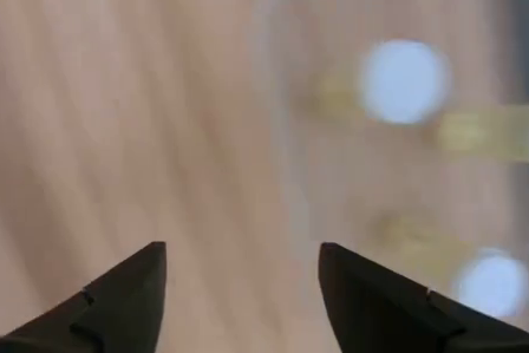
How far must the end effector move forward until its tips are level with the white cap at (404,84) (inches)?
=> 1.3 inches
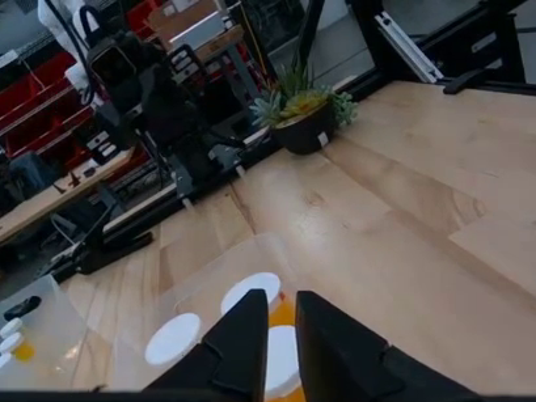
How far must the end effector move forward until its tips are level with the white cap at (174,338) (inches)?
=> 6.0 inches
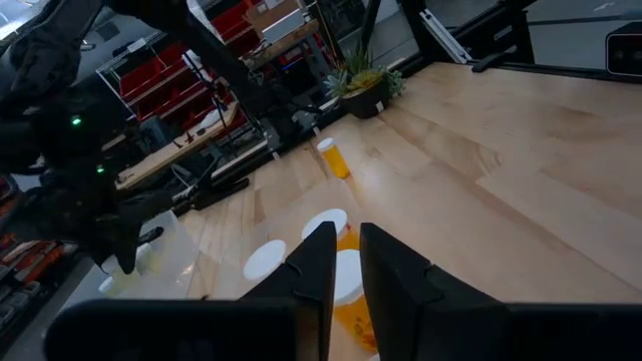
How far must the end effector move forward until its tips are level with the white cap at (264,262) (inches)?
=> 5.9 inches
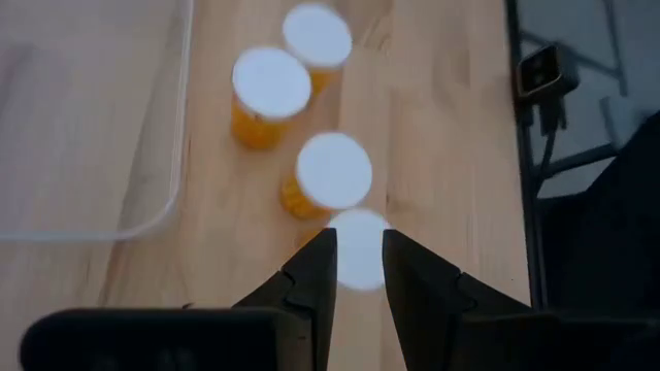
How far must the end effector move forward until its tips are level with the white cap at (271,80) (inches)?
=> 4.0 inches
